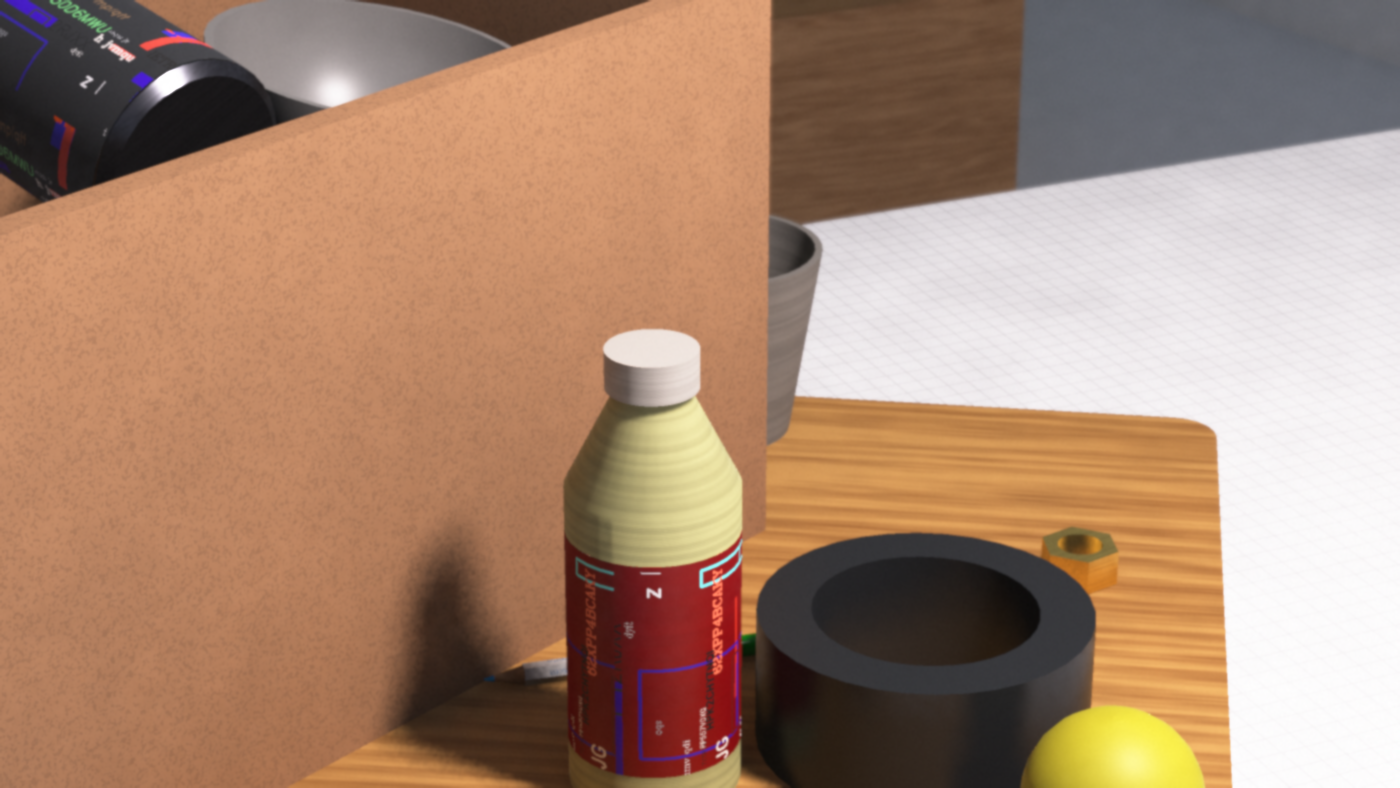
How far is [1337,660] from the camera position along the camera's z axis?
1061 millimetres

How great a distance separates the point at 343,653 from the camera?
987 millimetres

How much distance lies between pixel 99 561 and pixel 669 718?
18.7 centimetres

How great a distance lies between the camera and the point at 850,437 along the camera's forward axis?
122.9 centimetres

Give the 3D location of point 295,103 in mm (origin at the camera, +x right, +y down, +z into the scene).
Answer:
(-137, -98, 1015)

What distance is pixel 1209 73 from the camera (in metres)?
4.019

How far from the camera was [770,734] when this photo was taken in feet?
3.243

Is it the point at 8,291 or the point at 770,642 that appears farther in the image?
the point at 770,642

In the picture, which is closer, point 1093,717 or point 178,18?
point 1093,717

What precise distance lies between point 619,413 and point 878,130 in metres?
2.395

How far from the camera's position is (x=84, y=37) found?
0.979 meters

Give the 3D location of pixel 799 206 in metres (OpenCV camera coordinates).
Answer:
(0.109, -0.206, 3.290)

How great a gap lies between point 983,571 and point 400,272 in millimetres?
226

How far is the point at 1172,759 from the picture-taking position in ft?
2.968

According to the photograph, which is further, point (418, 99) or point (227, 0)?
point (227, 0)

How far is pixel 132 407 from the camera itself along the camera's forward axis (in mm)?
886

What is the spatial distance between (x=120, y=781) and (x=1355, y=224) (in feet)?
2.461
